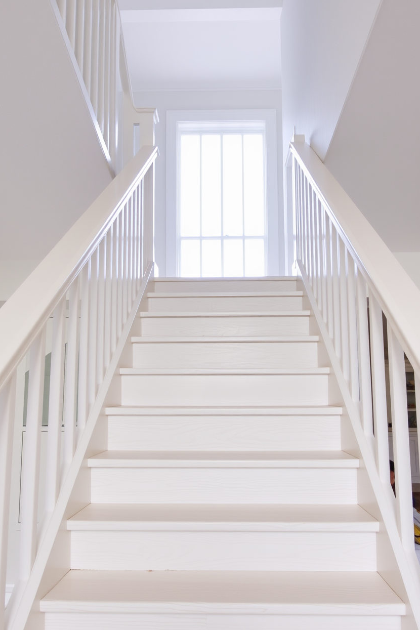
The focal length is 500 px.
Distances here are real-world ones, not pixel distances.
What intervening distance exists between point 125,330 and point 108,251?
0.39m

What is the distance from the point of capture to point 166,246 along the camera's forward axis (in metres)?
5.39

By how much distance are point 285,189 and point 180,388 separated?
2.40m

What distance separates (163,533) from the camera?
1.33m

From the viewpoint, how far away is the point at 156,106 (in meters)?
5.53

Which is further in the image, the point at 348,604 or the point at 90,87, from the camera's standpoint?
the point at 90,87

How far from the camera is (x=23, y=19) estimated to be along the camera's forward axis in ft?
4.85

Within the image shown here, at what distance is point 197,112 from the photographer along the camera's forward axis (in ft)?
18.1

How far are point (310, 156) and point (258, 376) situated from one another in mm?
1085

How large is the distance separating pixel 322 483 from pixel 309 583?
36cm

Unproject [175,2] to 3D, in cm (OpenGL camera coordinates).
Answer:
(-28, 256, -425)

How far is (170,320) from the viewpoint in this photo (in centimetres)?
251

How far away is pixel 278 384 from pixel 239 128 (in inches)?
167

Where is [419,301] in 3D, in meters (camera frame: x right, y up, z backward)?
(0.45, 0.03, -1.08)

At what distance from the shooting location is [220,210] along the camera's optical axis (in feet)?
18.3

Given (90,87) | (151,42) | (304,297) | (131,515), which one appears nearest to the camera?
(131,515)

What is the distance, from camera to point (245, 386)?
2.06m

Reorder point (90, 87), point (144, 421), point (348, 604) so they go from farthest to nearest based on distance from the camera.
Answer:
point (90, 87), point (144, 421), point (348, 604)

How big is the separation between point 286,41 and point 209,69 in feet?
5.17

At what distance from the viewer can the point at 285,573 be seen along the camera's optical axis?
1.29 m

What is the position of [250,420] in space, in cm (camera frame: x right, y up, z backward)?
(15, -38, -180)

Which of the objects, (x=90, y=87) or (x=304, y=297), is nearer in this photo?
(x=90, y=87)

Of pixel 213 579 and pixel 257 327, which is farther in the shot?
pixel 257 327
